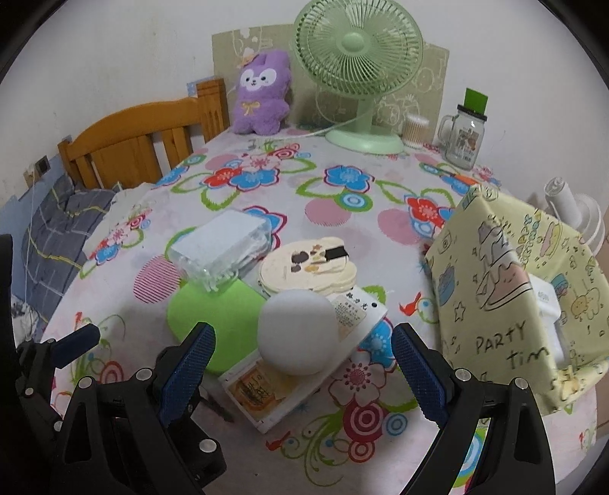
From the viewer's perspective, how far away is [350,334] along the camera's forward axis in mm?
147

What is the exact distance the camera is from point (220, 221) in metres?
0.208

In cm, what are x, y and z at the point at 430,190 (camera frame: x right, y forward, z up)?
(20.2, 32.0, 11.1)

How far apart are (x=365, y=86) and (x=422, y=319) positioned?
360 mm

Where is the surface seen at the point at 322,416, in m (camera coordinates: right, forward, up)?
(0.013, 0.127, -0.100)

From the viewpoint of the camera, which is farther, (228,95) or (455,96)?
(228,95)

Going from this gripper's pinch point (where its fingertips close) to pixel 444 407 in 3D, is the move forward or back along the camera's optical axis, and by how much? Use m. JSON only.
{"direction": "back", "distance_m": 0.072}

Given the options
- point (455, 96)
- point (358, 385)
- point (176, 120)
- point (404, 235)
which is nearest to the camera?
point (358, 385)

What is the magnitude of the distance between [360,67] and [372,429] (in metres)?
0.439

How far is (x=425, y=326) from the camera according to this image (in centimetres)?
17.0

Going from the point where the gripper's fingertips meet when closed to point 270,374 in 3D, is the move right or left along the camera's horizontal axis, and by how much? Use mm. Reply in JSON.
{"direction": "left", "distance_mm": 20}

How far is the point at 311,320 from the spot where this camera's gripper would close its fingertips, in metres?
0.005

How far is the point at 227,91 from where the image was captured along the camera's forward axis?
1.607ft

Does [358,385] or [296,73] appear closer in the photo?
[358,385]

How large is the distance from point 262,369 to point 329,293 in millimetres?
72

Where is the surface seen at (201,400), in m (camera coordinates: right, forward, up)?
(-0.070, 0.130, -0.096)

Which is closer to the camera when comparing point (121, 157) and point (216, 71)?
point (216, 71)

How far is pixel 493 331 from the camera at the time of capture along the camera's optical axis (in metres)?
0.091

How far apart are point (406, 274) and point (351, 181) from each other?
0.174m

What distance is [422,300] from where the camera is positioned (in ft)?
0.614

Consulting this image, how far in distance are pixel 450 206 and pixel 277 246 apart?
0.863 feet

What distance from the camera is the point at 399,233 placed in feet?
0.804

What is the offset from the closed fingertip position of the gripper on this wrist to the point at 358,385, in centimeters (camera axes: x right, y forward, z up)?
(3.7, 1.2, -4.8)

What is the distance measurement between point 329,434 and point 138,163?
3.030 ft

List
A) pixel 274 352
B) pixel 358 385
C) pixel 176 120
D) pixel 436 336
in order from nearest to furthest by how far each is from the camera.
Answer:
pixel 274 352 → pixel 358 385 → pixel 436 336 → pixel 176 120

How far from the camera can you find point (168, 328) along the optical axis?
6.55 inches

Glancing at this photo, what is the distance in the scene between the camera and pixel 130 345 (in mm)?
151
